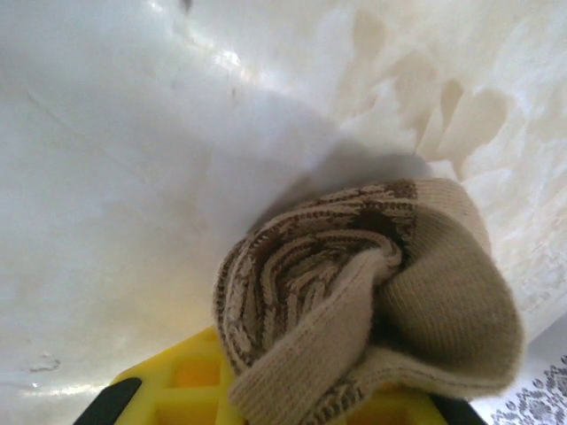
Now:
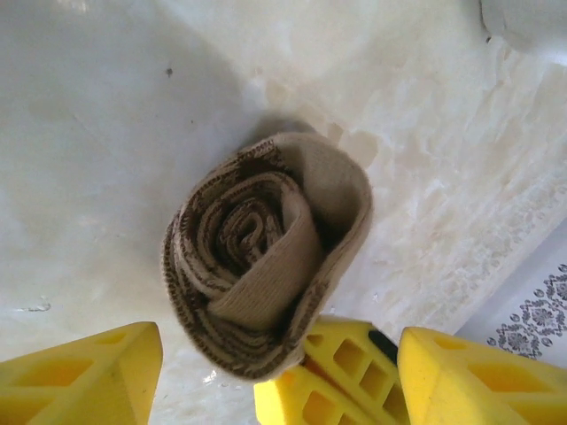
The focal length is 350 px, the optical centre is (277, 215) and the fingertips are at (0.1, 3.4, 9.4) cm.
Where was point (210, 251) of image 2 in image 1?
[275, 285]
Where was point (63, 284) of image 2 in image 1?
[72, 335]
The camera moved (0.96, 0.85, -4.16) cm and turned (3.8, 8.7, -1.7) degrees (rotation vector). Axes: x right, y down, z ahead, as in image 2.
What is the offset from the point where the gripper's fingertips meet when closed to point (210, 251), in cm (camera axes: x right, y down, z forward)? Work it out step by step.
Same point in image 1: (275, 285)
Lens distortion: small
With the camera's turn undone = (275, 285) rotated by (-3.8, -8.7, 1.7) degrees = (218, 310)
Shift in y = 310 - 251 = 59 px
Pixels from centre = 310 - 215 = 95 px
Depth = (focal length * move down - pixels from centre * move ahead) / shift = (350 * 0.85 - 95 * (-4.16)) / 59 = (297.5 - (-395.2)) / 59 = 692.7 / 59 = 11.7 cm
Right of the camera = (x - centre x) * depth / focal length = (210 - 277) * 11.7 / 350 = -2.2 cm
Down from the camera = (y - centre y) * depth / focal length = (251 - 215) * 11.7 / 350 = 1.2 cm
From the fingertips = (right, down, depth) - fingertips = (-2.2, 1.2, 11.7) - (0.1, 3.4, 9.4) = (-2.3, -2.2, 2.3) cm
Between the fingers? no
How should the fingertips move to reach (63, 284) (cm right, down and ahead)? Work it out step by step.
Same point in image 1: (72, 335)
Lens distortion: small
With the camera's turn undone = (72, 335) rotated by (-3.8, -8.7, 1.7) degrees = (-19, 369)
Shift in y = 369 - 284 = 85 px
Pixels from centre = 369 - 215 = 154 px
Depth = (focal length * move down - pixels from centre * move ahead) / shift = (350 * 0.85 - 154 * (-4.16)) / 85 = (297.5 - (-640.64)) / 85 = 938.14 / 85 = 11.0 cm
Right of the camera = (x - centre x) * depth / focal length = (63 - 277) * 11.0 / 350 = -6.7 cm
Down from the camera = (y - centre y) * depth / focal length = (284 - 215) * 11.0 / 350 = 2.2 cm
From the fingertips = (right, down, depth) - fingertips = (-6.7, 2.2, 11.0) - (0.1, 3.4, 9.4) = (-6.8, -1.2, 1.6) cm
Between the fingers? no
